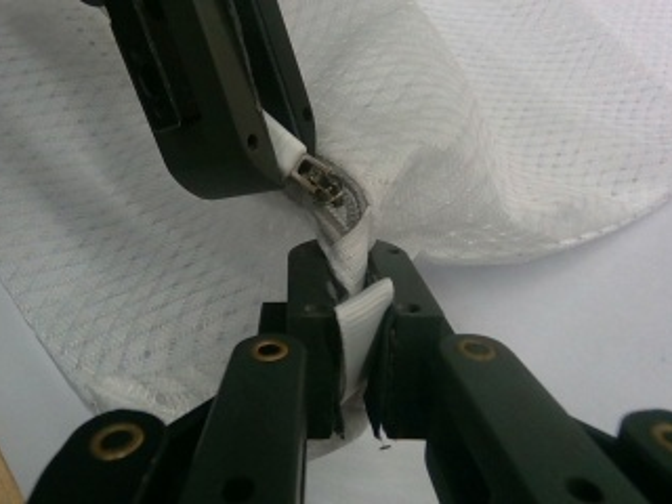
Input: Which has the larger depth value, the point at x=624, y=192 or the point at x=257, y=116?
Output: The point at x=624, y=192.
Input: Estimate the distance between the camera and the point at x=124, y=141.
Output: 16.2 centimetres.
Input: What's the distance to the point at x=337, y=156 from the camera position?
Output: 9.4 centimetres.
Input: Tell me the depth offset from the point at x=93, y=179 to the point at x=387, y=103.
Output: -5.3 centimetres.
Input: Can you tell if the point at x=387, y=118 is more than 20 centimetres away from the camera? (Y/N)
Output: N.
